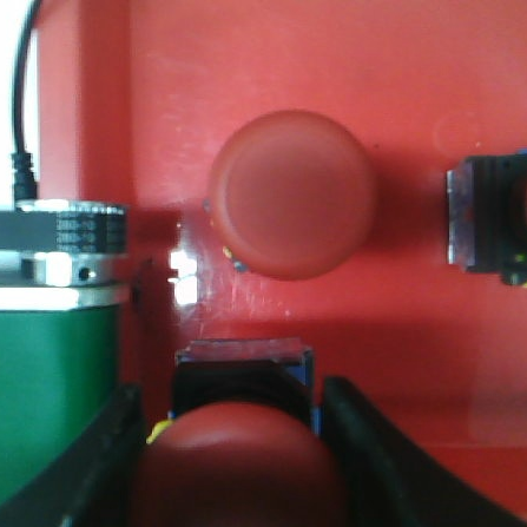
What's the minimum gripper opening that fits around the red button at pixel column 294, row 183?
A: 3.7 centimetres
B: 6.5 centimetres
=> A: 3.7 centimetres
